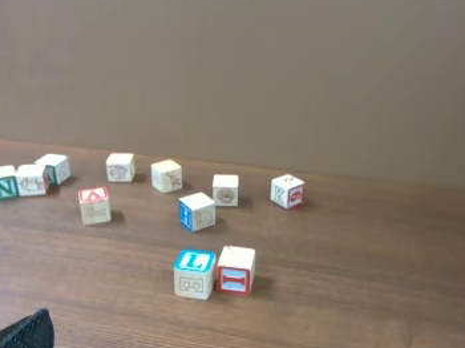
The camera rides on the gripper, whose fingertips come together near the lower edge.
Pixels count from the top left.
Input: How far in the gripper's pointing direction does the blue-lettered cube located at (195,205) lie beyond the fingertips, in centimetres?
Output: 34.4 centimetres
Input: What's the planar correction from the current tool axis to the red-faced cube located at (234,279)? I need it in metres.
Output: Left by 0.025 metres and down by 0.167 metres
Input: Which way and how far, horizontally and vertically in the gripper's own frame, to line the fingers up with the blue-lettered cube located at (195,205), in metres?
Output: Left by 0.073 metres and down by 0.149 metres
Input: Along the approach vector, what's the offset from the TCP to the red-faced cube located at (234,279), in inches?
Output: 9.4 inches
